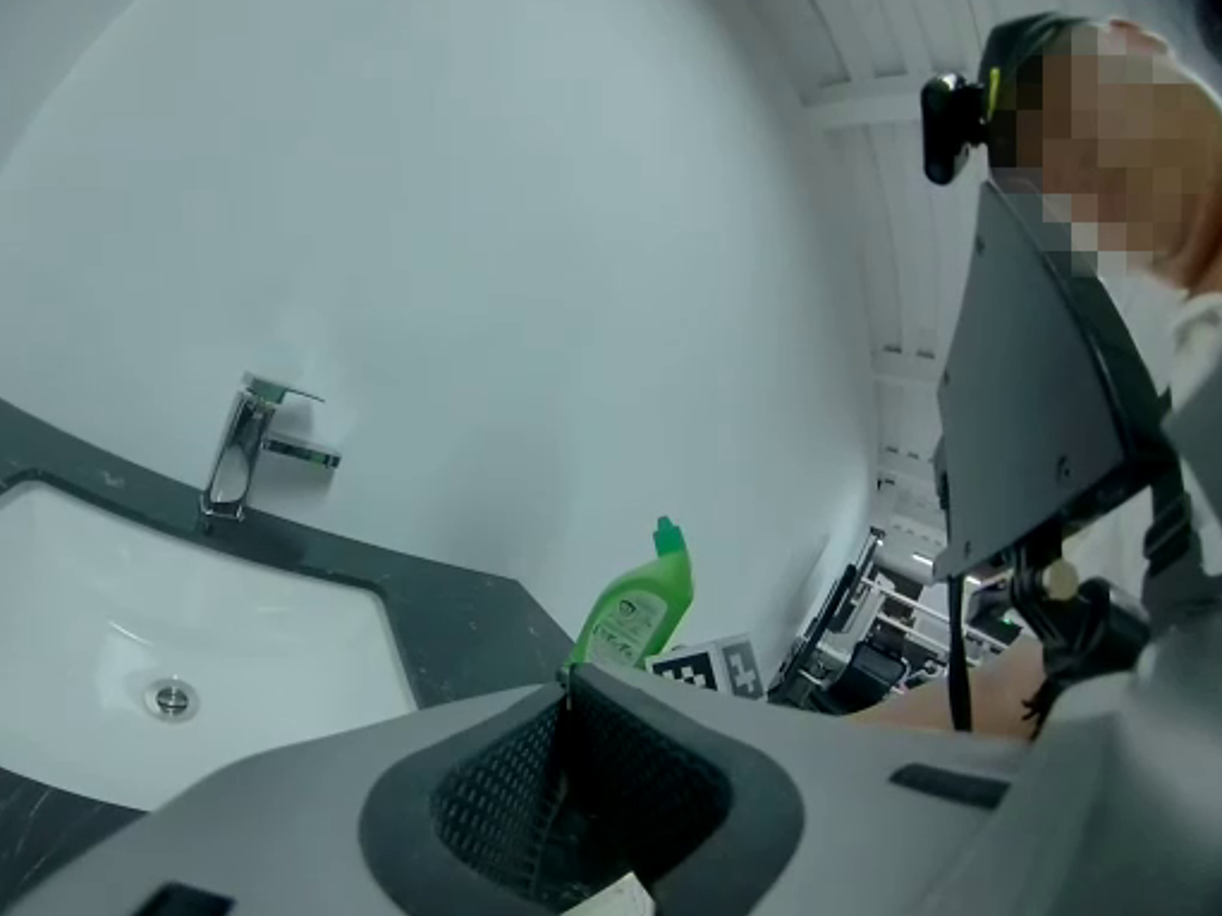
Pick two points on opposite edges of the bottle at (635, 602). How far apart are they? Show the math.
Physical size ≈ 8.0 cm
Opposite edges: (611, 584), (673, 632)
Size in pixels = √((673 − 611)² + (632 − 584)²) = 78 px
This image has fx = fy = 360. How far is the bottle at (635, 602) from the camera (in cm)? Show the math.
Depth = focal length × physical size ÷ size in pixels = 360 × 8.0 ÷ 78 = 36.9 cm
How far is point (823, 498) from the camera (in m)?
1.863
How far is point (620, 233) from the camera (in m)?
0.579
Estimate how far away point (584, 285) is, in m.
0.578
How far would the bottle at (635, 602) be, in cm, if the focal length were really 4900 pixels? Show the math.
Depth = focal length × physical size ÷ size in pixels = 4900 × 8.0 ÷ 78 = 502.6 cm
